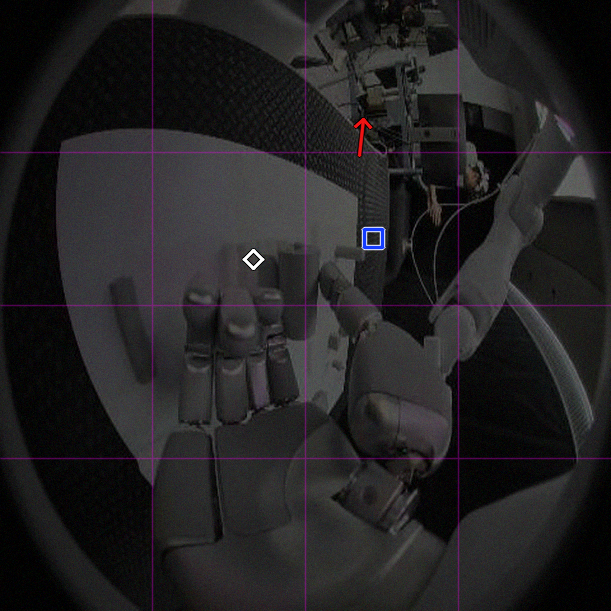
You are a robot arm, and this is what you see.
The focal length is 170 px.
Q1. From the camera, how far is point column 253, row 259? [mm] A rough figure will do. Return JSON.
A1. {"value_mm": 141}

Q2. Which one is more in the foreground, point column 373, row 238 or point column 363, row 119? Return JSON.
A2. {"value": "point column 373, row 238"}

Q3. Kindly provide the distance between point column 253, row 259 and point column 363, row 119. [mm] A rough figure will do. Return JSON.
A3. {"value_mm": 1254}

